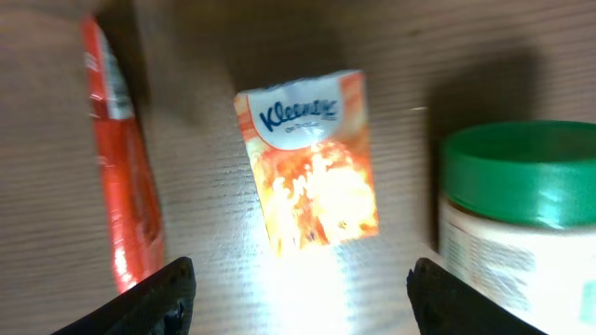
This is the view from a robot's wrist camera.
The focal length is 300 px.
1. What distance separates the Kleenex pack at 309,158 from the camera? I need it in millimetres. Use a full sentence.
The Kleenex pack at 309,158 sits 116 mm from the camera.
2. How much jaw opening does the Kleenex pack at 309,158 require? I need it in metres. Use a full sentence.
To fit around the Kleenex pack at 309,158, the fingers should spread 0.046 m.
